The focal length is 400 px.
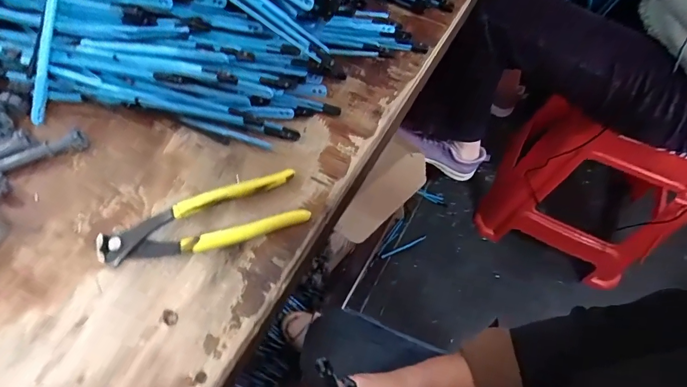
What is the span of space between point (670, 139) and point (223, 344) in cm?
75.6

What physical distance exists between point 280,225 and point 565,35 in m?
0.639

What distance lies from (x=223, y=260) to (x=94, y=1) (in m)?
0.291

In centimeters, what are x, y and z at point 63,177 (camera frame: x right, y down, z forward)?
(-25.4, -1.4, 36.1)

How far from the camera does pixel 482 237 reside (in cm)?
118.8

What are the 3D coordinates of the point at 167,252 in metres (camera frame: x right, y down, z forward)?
(-0.144, 0.048, 0.324)

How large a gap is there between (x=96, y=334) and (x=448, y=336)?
89.4cm

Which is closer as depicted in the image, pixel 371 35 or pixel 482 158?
pixel 371 35

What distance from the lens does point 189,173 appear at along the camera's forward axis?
370 mm

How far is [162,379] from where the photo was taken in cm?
28.1

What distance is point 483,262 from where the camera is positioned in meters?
1.139

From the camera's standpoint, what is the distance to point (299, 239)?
1.086 ft

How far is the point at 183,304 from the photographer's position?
0.998ft

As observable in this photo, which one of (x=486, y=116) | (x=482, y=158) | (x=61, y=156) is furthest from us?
(x=486, y=116)

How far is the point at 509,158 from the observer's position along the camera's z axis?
3.986ft

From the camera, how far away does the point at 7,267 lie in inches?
12.50

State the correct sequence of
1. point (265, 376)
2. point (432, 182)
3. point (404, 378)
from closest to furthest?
1. point (404, 378)
2. point (265, 376)
3. point (432, 182)

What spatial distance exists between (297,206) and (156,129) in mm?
164

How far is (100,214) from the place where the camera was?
34.3 centimetres

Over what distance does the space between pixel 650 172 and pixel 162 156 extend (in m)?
0.866

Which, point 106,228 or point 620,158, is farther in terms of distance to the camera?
point 620,158

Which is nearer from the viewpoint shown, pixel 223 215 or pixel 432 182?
pixel 223 215

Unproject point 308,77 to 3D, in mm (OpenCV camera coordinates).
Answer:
(-35, -113, 390)
